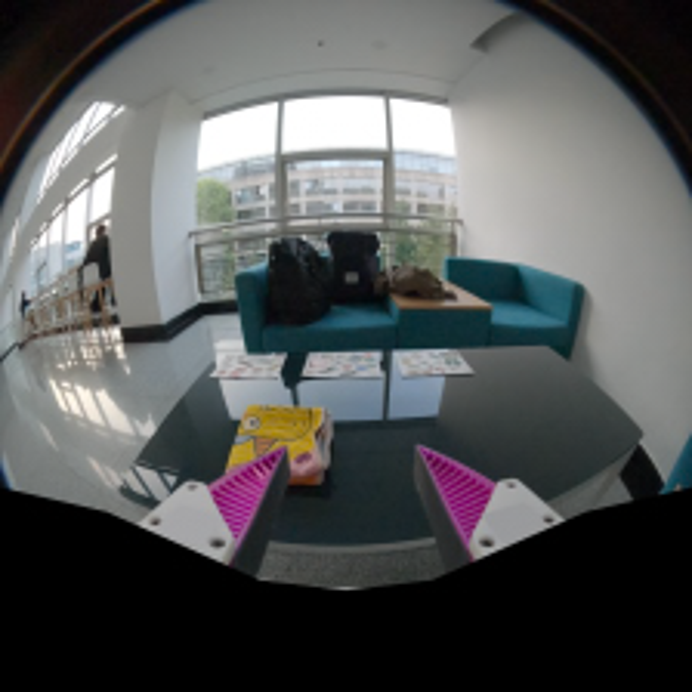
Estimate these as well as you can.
| less depth (the spot at (143, 217) vs the spot at (359, 285)) | the spot at (359, 285) |
| farther item, the spot at (480, 332) vs the spot at (529, 471) | the spot at (480, 332) |
| the spot at (214, 162) depth estimate | 8.1ft |
| the spot at (517, 251) depth estimate | 5.5ft |
| distance between the spot at (143, 217) and the spot at (214, 162) | 4.1ft |
| sensor-to-spot at (186, 217) distance | 8.3ft |
| real distance the spot at (517, 251) to the spot at (186, 217) | 11.2ft |
